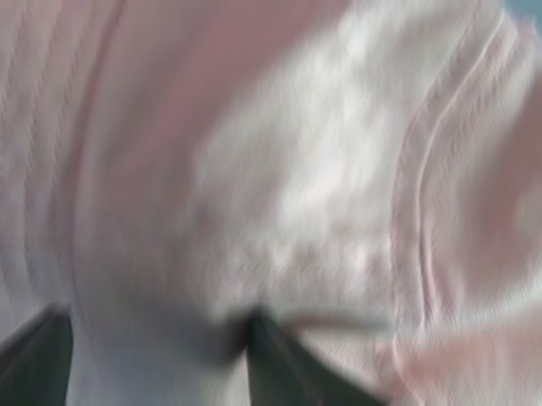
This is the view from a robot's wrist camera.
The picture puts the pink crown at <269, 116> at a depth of 0.128 meters.
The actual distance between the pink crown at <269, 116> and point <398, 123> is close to 0.029 meters.
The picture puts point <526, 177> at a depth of 0.151 meters.
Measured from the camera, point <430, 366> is 0.156 meters away.
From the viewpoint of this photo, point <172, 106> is 0.131 meters away.
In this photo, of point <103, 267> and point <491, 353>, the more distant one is point <491, 353>.
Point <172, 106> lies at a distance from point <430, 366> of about 0.085 meters.
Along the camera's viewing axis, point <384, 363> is 0.151 meters out.
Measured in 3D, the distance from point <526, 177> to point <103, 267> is 0.094 meters.
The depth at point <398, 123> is 0.141 meters.
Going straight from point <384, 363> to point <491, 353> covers 0.029 meters.
